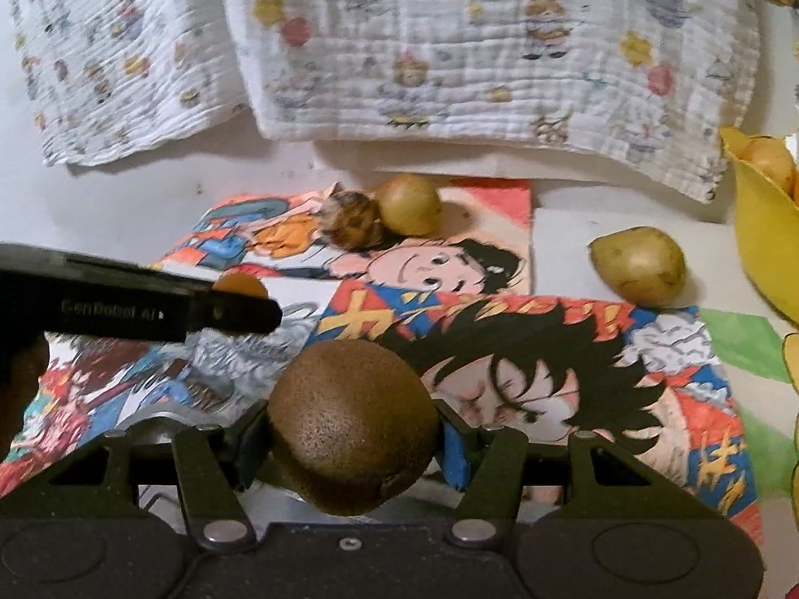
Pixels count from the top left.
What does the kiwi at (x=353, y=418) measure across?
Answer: about 4.7 centimeters
